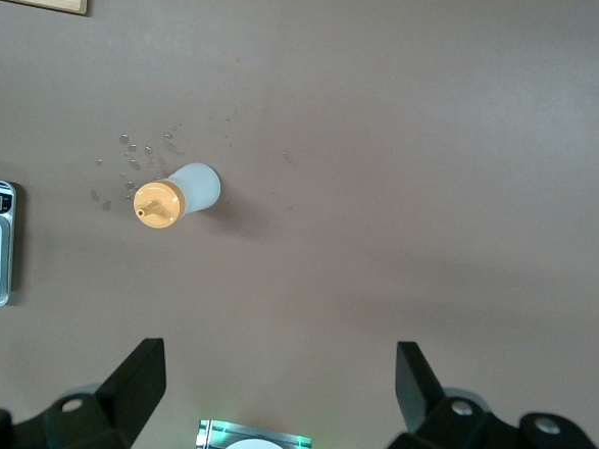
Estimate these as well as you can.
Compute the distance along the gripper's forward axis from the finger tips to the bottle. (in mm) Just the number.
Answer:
335
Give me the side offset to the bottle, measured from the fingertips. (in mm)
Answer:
left: 132
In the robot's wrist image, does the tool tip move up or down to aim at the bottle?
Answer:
up
